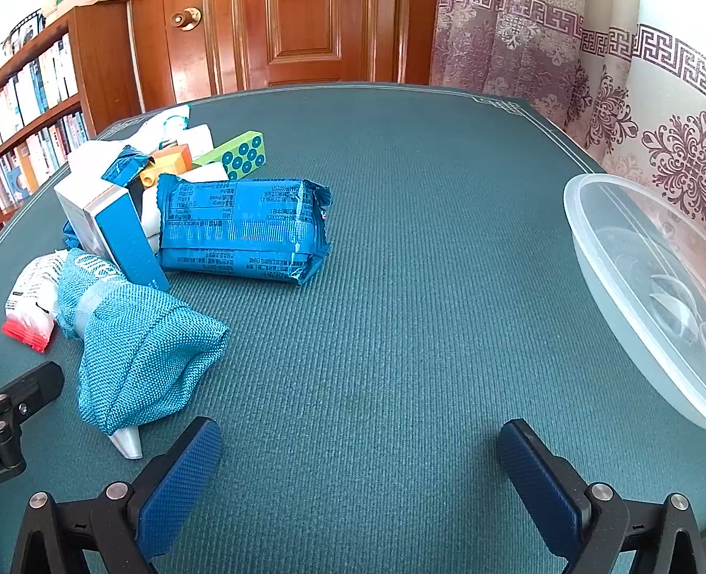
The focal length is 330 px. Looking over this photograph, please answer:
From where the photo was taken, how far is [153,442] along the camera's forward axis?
10.1 centimetres

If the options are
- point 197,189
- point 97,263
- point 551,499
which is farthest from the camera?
point 197,189

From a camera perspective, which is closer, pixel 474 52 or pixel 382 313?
pixel 382 313

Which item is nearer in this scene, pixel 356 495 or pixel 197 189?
pixel 356 495

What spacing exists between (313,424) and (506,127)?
396 mm

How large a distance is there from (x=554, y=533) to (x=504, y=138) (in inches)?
14.37

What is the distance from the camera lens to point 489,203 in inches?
8.41

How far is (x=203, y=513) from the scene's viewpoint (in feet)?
0.278

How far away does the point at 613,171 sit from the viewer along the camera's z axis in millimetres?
290

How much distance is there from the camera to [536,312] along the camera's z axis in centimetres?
14.6

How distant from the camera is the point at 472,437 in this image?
0.345ft

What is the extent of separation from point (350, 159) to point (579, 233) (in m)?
0.180

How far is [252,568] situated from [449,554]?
6.5 centimetres

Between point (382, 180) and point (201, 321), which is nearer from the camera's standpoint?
point (201, 321)

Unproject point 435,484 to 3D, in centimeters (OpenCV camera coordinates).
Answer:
(2.8, 6.6, 9.4)

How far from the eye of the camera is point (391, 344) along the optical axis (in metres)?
0.134

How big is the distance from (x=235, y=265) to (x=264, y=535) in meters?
0.115

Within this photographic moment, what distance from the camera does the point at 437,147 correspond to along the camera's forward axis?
0.279m

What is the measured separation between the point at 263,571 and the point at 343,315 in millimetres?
108

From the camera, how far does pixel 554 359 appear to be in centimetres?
12.7

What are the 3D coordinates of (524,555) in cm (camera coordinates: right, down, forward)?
(5.9, 8.9, 7.2)

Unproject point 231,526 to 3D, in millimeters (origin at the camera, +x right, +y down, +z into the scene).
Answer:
(-42, 78, 83)

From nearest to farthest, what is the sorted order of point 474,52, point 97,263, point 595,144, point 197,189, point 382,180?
point 97,263 < point 197,189 < point 382,180 < point 595,144 < point 474,52
